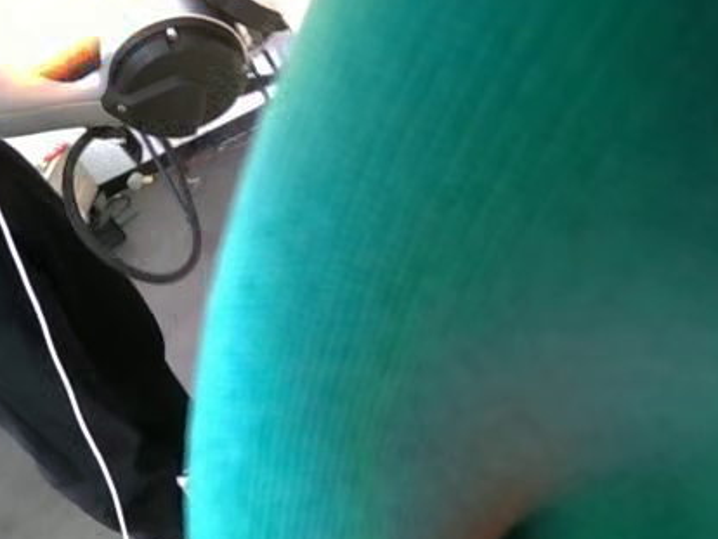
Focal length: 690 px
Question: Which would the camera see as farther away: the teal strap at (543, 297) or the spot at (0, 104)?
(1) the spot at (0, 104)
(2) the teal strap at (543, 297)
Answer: 1

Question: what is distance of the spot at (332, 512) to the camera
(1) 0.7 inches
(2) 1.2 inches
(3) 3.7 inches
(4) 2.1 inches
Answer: 4

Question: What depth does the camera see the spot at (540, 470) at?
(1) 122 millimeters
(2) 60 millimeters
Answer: 2

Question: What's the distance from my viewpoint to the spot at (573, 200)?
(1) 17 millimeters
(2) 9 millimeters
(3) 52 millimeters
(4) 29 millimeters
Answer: 3

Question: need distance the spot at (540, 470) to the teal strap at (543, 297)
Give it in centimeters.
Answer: 1.6 centimeters

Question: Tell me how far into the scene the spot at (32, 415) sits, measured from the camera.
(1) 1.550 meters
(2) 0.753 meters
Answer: 2

